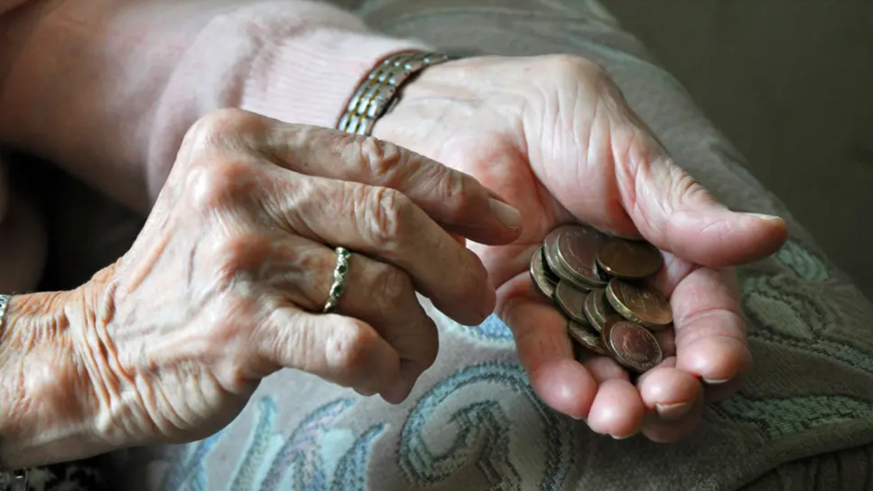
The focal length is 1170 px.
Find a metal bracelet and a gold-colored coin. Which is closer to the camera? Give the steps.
Metal bracelet: pixel (384, 89), depth: about 44.1 cm
Gold-colored coin: pixel (639, 304), depth: about 38.1 cm
Compare the depths: 38.1 < 44.1
Answer: gold-colored coin
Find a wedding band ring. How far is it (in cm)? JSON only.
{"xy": [338, 278], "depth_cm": 31.9}
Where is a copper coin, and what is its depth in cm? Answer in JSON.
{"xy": [629, 258], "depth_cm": 39.4}
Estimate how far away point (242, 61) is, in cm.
45.4
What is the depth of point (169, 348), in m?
0.326
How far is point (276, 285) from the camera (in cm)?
31.9
